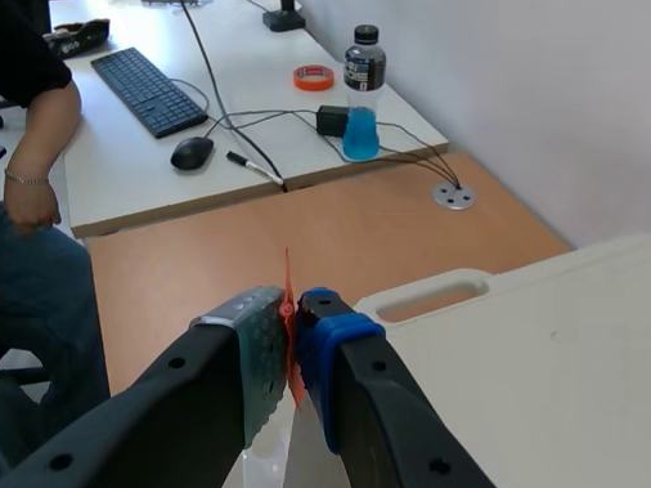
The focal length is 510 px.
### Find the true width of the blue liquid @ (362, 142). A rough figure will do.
around 6cm

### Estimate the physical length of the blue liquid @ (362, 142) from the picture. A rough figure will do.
around 9cm

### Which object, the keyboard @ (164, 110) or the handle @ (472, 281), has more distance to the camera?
the keyboard

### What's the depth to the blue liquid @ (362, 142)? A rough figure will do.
around 90cm

